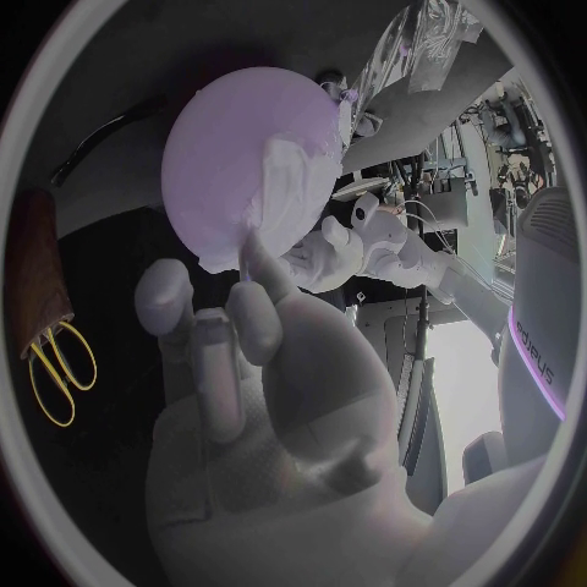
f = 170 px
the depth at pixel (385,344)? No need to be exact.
The camera sees pixel (385,344) at a depth of 192 cm.

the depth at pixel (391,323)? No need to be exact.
The camera sees pixel (391,323) at a depth of 211 cm.

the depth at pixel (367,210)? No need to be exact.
The camera sees pixel (367,210) at a depth of 25 cm.

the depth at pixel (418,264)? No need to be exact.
The camera sees pixel (418,264) at a depth of 29 cm.

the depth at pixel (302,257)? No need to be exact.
The camera sees pixel (302,257) at a depth of 27 cm.

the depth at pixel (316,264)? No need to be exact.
The camera sees pixel (316,264) at a depth of 26 cm.

